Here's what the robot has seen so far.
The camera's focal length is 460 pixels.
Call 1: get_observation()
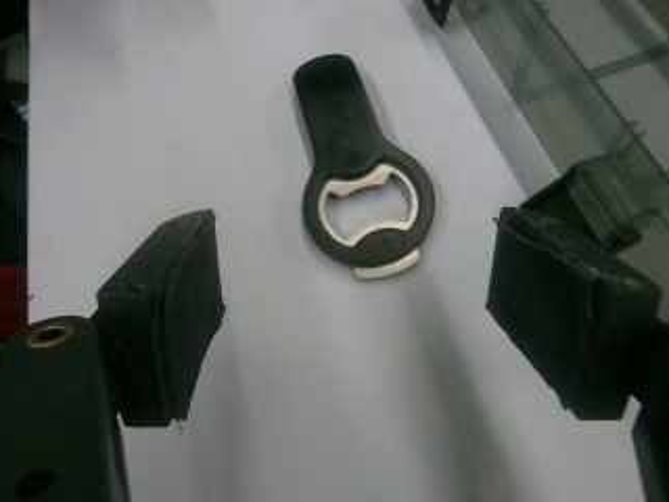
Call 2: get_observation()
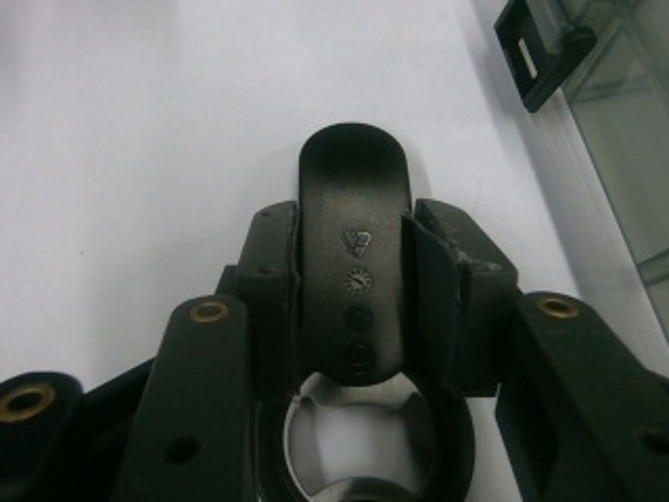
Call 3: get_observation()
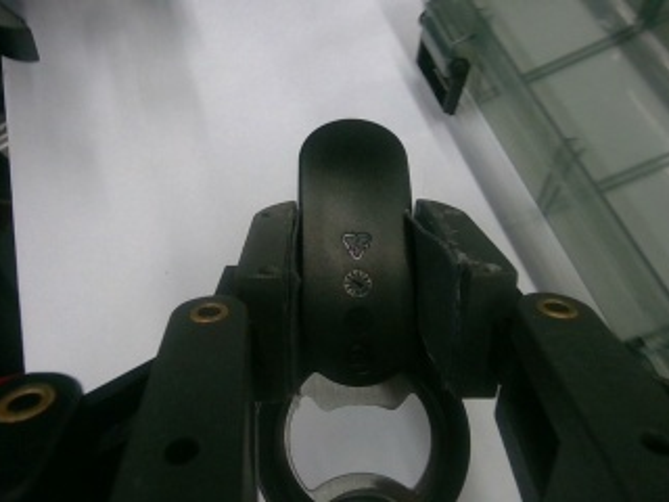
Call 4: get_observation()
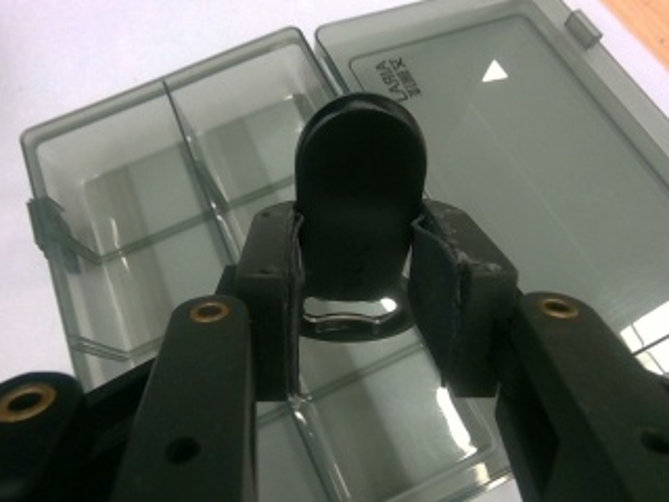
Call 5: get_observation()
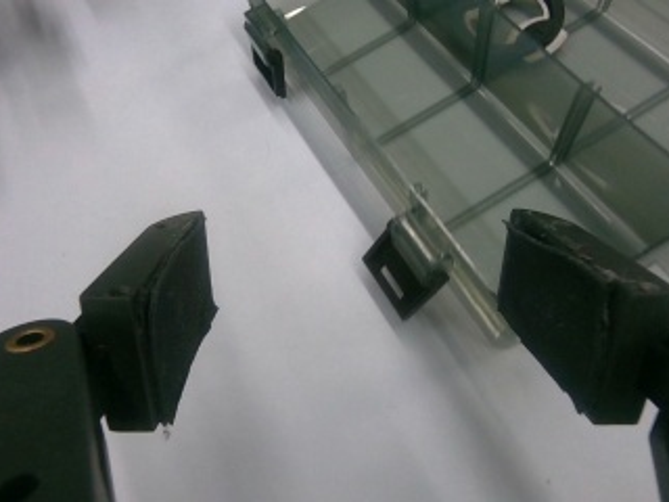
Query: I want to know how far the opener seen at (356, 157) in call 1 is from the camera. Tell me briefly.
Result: 16.3 cm, roughly.
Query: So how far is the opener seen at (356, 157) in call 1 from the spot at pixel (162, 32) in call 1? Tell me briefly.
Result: It's about 13.5 cm.
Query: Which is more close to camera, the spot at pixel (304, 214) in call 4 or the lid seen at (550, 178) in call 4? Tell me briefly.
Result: The spot at pixel (304, 214) in call 4 is closest.
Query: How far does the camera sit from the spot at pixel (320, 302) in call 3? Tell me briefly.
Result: 8.6 cm from the camera.
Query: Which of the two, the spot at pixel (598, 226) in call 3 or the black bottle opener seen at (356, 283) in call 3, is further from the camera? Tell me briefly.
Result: The spot at pixel (598, 226) in call 3 is further.
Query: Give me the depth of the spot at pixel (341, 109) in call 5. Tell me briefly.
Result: Close to 16.0 cm.
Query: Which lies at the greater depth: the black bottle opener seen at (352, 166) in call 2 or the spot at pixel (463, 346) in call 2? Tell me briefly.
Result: That's the black bottle opener seen at (352, 166) in call 2.
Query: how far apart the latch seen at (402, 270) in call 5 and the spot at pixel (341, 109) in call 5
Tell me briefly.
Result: Somewhere around 6.0 cm.
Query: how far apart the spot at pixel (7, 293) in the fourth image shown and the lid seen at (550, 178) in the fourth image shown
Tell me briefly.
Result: That's roughly 25.9 cm.
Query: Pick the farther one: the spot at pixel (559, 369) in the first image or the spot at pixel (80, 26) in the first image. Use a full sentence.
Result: The spot at pixel (80, 26) in the first image sits farther back.
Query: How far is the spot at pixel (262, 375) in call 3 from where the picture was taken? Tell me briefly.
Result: I'd say 7.5 cm.
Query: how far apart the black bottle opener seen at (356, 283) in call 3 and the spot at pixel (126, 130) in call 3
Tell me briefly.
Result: They're about 16.7 cm apart.
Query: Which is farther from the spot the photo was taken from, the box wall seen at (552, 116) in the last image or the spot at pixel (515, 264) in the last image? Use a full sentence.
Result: My answer is the box wall seen at (552, 116) in the last image.
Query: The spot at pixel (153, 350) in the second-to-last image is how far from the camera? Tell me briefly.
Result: 19.5 cm or so.
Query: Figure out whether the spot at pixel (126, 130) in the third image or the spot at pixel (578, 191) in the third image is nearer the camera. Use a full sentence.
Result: The closer one is the spot at pixel (578, 191) in the third image.
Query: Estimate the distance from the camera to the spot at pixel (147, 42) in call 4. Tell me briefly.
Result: Maybe 25.7 cm.
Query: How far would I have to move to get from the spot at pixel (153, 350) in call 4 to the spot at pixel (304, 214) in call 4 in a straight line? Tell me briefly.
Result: About 12.9 cm, straight-line.
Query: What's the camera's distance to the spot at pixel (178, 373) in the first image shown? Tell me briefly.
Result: That's 7.5 cm.
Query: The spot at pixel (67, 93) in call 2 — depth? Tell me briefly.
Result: About 13.6 cm from the camera.
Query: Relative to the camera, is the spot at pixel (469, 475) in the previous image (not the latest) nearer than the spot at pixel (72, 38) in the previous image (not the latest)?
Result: Yes.
